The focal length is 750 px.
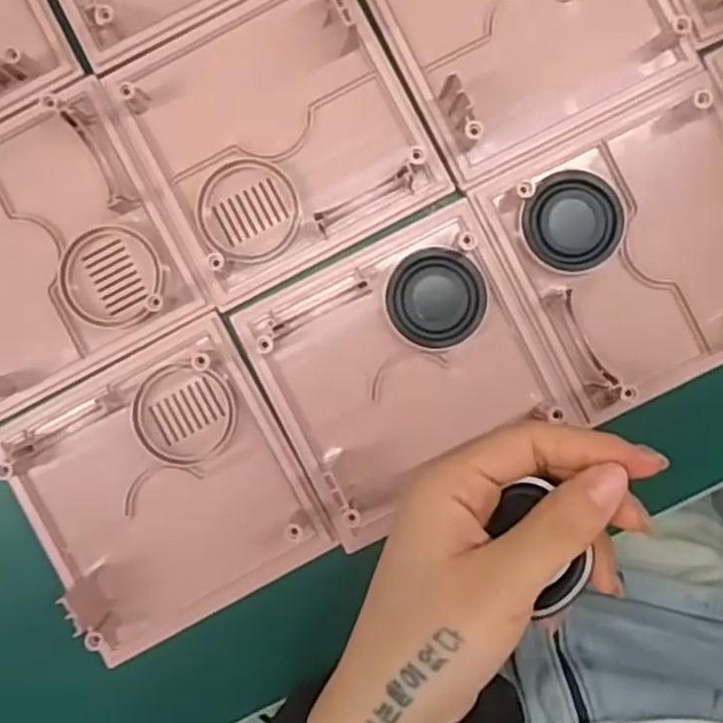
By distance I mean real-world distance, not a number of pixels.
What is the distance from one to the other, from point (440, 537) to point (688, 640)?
235 mm

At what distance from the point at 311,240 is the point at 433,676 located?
163mm

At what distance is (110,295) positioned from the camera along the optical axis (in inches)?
12.00

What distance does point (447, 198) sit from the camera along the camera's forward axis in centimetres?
30.1

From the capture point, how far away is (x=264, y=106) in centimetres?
29.6

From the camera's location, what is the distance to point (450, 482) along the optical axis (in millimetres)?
265

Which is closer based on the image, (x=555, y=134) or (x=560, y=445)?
(x=560, y=445)

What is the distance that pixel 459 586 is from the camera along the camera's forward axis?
24.7 centimetres

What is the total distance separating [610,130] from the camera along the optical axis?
0.982ft

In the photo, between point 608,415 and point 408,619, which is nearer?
point 408,619

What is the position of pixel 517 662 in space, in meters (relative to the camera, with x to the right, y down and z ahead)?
(0.075, 0.144, 0.377)

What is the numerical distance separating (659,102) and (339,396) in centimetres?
17.5

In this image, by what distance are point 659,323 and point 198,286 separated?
18.7 cm

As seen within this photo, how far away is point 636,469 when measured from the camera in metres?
0.26

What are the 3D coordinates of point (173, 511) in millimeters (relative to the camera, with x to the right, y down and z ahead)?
(-77, 60, 311)

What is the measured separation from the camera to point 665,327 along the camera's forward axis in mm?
304

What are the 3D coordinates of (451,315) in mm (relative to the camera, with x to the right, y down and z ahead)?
(36, -19, 300)

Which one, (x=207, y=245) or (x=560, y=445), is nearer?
(x=560, y=445)

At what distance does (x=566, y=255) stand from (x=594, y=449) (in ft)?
0.27

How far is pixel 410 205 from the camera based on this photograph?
30.0cm

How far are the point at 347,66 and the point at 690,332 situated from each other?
17.5 cm
